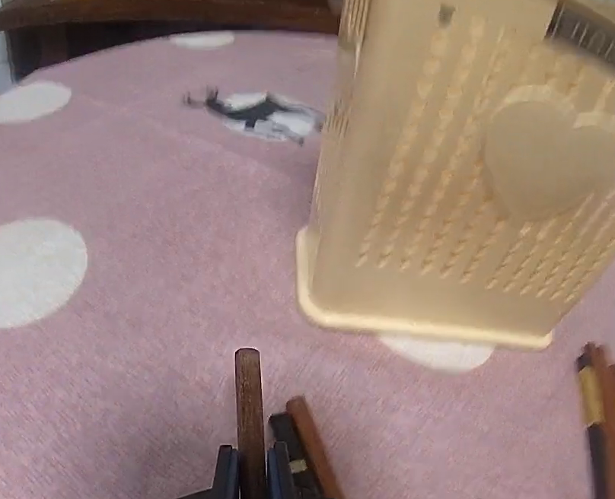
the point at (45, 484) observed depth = 12.2cm
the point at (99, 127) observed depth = 28.6cm
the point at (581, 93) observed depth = 12.0cm
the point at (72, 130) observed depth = 28.0cm
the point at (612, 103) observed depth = 12.1cm
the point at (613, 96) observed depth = 11.9cm
